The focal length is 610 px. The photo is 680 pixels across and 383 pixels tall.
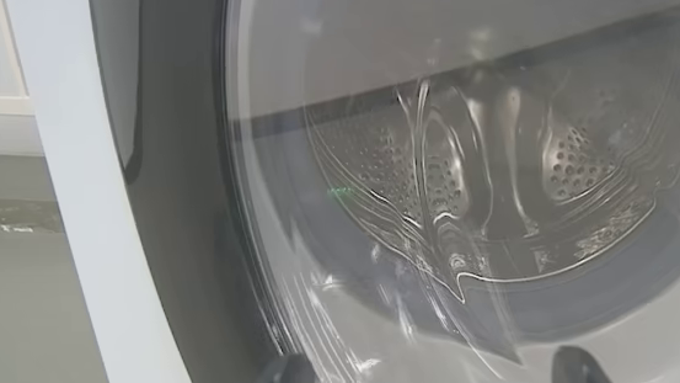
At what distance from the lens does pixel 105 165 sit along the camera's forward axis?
41.0 cm

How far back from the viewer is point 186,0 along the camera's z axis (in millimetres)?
337

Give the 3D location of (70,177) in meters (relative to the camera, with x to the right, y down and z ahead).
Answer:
(-0.166, -0.007, 0.418)

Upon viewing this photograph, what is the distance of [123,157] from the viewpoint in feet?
1.266

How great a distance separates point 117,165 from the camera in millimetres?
407

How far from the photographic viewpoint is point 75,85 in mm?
393

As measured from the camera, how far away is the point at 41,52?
1.275 feet

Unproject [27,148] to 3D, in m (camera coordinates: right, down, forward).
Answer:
(-0.614, -0.080, 1.344)

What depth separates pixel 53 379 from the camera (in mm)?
858

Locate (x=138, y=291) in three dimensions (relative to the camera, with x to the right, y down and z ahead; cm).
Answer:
(-13.7, 7.0, 44.4)

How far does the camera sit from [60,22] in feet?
1.245

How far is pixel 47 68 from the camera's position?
0.391 m
